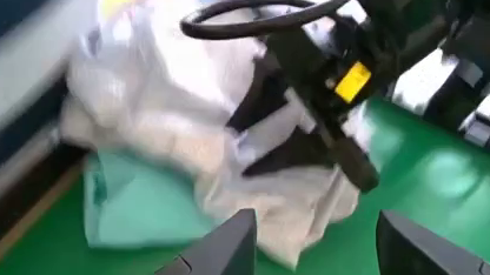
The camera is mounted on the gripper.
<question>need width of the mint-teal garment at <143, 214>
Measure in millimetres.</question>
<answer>97 millimetres</answer>
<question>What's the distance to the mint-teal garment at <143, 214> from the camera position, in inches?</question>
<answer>12.7 inches</answer>
